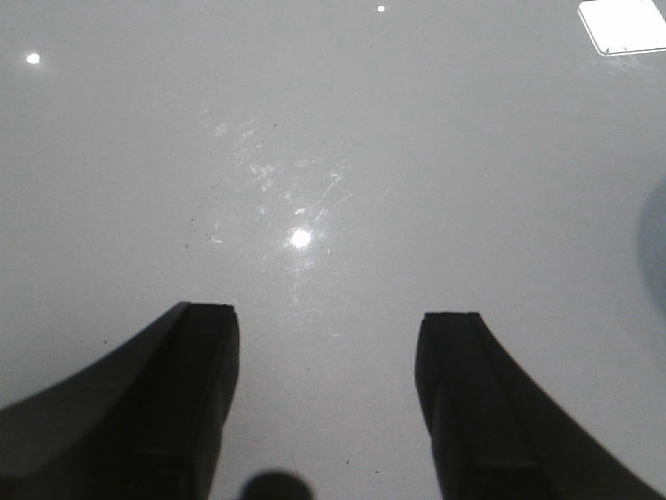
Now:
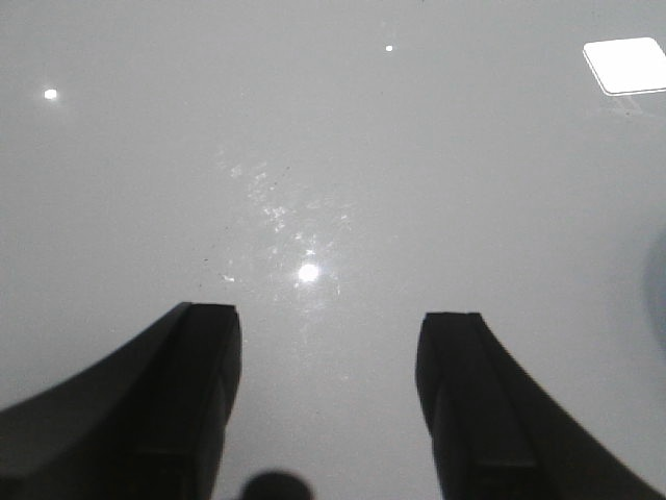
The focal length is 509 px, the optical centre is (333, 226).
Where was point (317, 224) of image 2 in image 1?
[306, 182]
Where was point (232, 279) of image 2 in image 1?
[220, 241]
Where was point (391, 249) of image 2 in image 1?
[382, 207]
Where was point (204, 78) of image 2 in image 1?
[186, 32]
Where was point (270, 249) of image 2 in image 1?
[257, 208]
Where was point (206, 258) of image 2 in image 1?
[192, 218]
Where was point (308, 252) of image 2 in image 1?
[297, 211]
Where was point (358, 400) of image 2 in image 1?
[349, 357]
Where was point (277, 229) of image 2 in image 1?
[265, 188]
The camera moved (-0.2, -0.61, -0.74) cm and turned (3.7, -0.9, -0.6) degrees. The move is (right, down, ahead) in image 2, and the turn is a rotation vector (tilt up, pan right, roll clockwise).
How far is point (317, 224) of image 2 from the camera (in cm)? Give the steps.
In image 1: (306, 182)
Lens distortion: small
Without the rotation = (306, 182) rotated by (-3.7, 0.9, 0.6) degrees = (314, 215)
Disparity in y = 215 - 224 = -9 px, too small to triangulate
Estimated depth ~ 37.4 cm
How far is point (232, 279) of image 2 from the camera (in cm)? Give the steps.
In image 1: (220, 241)
Lens distortion: small
Without the rotation = (220, 241) rotated by (-3.7, 0.9, 0.6) degrees = (228, 273)
Disparity in y = 273 - 279 = -6 px, too small to triangulate
Estimated depth ~ 35.2 cm
